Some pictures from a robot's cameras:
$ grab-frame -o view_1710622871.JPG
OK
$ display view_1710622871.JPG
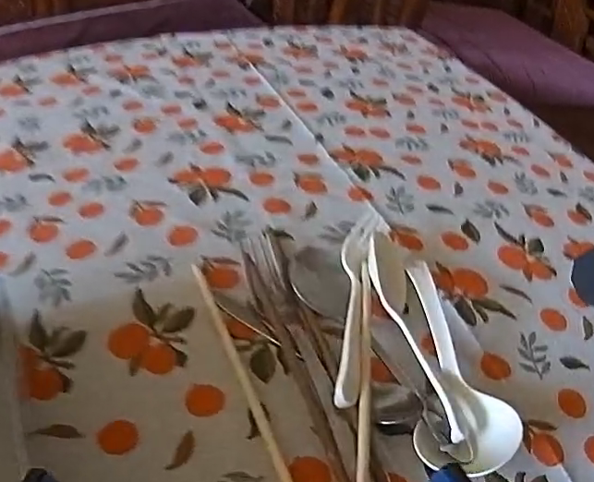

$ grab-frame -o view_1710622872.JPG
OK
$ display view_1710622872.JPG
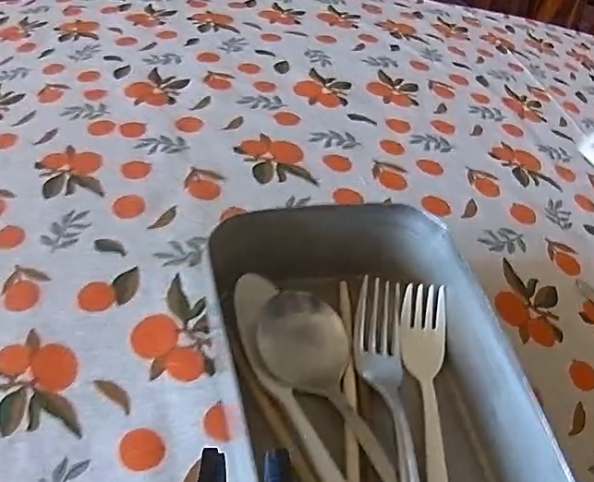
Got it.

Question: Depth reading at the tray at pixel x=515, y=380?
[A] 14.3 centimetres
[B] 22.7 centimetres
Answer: B

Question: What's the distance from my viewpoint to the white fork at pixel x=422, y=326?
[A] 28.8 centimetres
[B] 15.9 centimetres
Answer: A

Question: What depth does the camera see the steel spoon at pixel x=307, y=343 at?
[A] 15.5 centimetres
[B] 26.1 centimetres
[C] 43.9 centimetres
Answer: B

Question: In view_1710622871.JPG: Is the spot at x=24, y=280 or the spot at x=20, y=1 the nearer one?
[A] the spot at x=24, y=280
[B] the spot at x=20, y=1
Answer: A

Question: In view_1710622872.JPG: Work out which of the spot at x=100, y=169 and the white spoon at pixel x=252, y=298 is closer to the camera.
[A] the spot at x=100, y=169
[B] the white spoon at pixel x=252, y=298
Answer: B

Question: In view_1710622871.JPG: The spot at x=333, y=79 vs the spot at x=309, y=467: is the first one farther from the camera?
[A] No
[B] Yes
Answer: B

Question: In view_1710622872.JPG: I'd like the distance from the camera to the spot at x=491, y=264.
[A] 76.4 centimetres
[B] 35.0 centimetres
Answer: B

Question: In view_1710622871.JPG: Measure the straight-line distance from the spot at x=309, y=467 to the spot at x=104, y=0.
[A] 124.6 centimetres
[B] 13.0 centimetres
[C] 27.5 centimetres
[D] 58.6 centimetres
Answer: A

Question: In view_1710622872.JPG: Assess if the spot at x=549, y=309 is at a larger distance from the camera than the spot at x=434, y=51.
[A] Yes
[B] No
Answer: B

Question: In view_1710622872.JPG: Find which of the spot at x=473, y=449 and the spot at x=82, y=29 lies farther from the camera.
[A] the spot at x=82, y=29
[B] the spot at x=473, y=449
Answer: A

